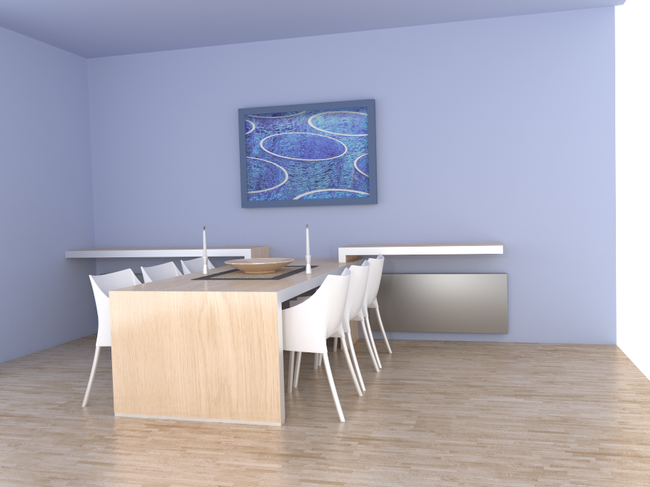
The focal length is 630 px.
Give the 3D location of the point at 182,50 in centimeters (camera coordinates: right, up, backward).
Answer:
(-134, 181, -591)

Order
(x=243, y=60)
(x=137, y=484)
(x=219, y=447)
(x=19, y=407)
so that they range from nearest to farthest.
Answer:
(x=137, y=484)
(x=219, y=447)
(x=19, y=407)
(x=243, y=60)

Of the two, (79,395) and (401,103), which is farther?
(401,103)

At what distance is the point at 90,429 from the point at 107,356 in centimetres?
185

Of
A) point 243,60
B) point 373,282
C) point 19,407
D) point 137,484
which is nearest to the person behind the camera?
point 137,484

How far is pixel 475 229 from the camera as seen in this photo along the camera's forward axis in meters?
5.31

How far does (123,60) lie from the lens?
607 cm

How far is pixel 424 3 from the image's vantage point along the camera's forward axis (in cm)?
477

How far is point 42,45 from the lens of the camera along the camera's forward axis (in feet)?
18.2

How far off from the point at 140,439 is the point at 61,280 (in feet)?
9.91

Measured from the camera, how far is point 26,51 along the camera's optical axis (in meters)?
5.37

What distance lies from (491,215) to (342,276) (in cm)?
224

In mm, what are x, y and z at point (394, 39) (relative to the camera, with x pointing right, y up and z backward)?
(600, 1753, -5394)

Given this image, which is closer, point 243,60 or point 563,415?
point 563,415

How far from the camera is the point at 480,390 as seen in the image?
390 cm

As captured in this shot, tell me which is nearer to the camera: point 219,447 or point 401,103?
point 219,447

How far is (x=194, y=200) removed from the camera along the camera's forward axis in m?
5.95

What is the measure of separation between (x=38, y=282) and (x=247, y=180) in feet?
6.60

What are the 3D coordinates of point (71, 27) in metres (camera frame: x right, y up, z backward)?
(-2.07, 1.77, -5.15)

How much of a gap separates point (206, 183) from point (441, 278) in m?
2.34

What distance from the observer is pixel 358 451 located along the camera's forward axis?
296 centimetres

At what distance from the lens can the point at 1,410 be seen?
3.78m

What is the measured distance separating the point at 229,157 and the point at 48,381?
2504 mm
